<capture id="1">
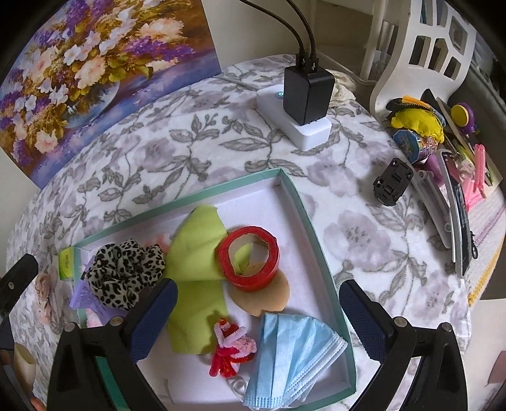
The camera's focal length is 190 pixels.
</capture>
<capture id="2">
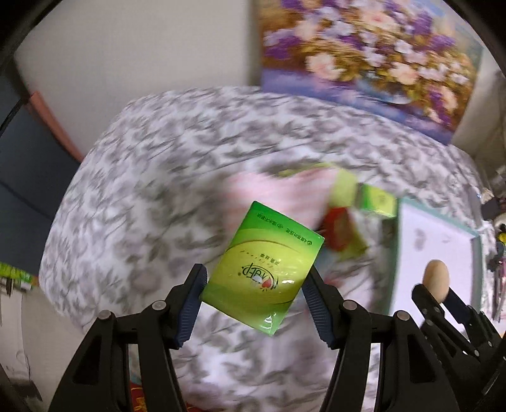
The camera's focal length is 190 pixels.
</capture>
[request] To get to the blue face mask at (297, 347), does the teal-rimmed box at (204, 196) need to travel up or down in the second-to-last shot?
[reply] Down
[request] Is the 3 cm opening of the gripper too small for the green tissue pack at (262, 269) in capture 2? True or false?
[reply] True
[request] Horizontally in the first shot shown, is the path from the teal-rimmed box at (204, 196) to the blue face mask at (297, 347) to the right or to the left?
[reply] Right
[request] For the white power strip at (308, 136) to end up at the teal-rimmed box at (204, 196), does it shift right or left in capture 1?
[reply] Left
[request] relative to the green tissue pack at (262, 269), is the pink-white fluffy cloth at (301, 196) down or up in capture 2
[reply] Up
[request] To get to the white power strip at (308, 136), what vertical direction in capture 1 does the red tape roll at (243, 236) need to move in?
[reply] Up
